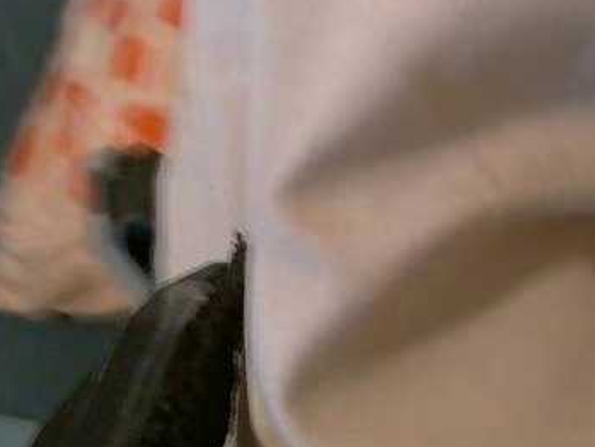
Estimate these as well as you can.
Query: how far away is the point at (191, 403) from the camera in this shot
I need it in cm.
Result: Estimated at 8.1 centimetres.
Query: Compare the depth of the point at (479, 75) and the point at (70, 82); which is closer to the camera?
Result: The point at (479, 75) is nearer the lens.
Query: If I'm looking through this camera, how far away is the point at (75, 135)? I need it in cm.
Result: Roughly 84.5 centimetres from the viewpoint.
Query: How far does the camera sit from the point at (377, 159)? I need it in cm.
Result: The depth is 7.5 centimetres.
Query: Depth to the point at (558, 367), please. I need it in cm.
Result: Approximately 7.5 centimetres.
Query: Give the 3D distance separating the point at (70, 82) and the point at (558, 367). I need it in cm.
Result: 88.6 centimetres
Query: The point at (307, 127) is how far from the camera? I need it in cm.
Result: Around 7.7 centimetres.
Query: How far apart are the point at (307, 127) and the point at (377, 159) in real space, point to point? I need it in cm.
Result: Just about 0.9 centimetres.
